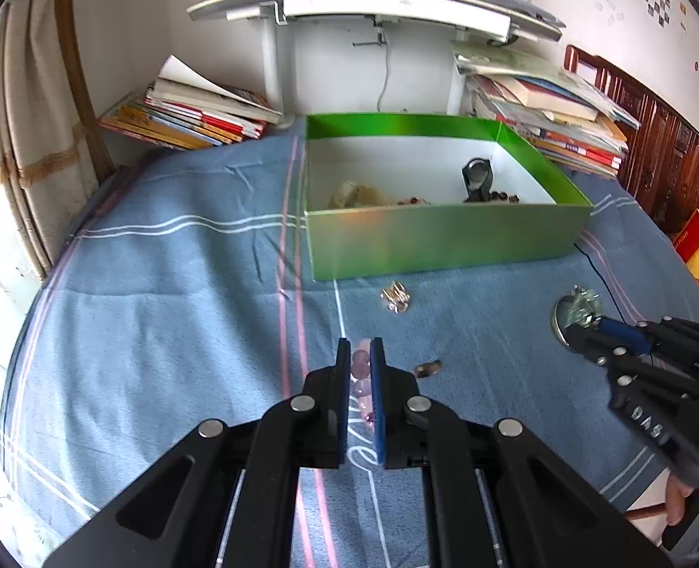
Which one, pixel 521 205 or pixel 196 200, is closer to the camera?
pixel 521 205

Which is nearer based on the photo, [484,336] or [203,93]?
[484,336]

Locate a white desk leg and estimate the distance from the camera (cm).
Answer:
[271,71], 39.7 cm

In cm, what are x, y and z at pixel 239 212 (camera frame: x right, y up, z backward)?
(-12.4, 7.9, -31.1)

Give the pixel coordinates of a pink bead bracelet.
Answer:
(361, 375)

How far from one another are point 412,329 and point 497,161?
313mm

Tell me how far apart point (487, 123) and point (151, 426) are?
1.646 feet

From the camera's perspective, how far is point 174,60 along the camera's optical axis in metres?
0.265

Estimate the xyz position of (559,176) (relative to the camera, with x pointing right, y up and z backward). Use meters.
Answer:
(0.233, 0.117, -0.253)

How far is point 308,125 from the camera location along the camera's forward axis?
0.986ft

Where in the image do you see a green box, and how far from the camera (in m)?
[435, 235], 0.219 m

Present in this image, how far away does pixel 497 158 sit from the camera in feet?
1.213

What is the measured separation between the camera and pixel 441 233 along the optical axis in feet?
0.715

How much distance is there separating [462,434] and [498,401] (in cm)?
14.9

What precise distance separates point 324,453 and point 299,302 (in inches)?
6.97

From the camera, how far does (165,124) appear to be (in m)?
0.362

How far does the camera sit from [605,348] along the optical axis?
12.5 cm

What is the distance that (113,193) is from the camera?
354 mm

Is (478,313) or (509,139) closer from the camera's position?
(478,313)

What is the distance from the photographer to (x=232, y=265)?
26.0 cm
